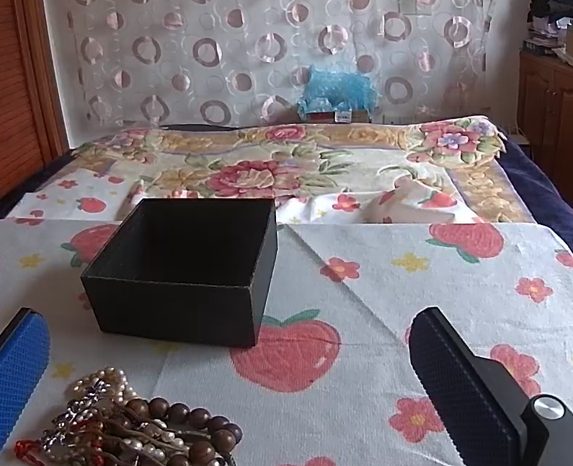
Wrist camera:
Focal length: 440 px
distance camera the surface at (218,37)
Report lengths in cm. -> about 200.3 centimeters
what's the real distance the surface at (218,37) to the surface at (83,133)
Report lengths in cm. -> about 95.2 centimeters
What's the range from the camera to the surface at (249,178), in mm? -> about 1239 millimeters
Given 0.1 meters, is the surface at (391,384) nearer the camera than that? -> nope
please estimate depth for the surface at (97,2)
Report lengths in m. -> about 1.913 meters
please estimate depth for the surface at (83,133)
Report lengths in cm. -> about 228.1 centimeters
